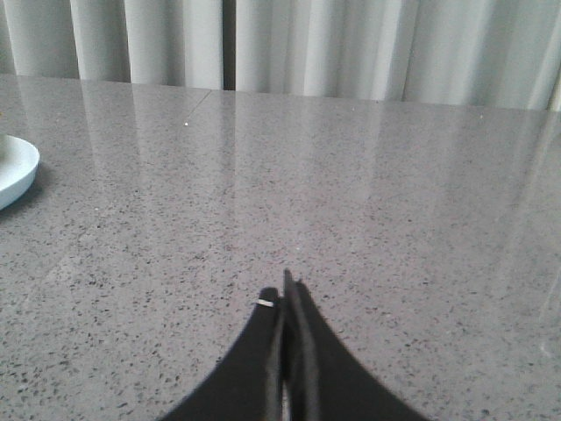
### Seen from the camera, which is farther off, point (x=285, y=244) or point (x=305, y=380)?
point (x=285, y=244)

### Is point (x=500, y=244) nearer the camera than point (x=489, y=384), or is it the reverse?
point (x=489, y=384)

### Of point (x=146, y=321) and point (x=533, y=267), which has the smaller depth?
point (x=146, y=321)

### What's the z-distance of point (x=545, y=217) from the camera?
14.1 inches

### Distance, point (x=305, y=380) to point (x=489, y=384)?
6.6 inches

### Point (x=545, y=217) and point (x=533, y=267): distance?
3.5 inches

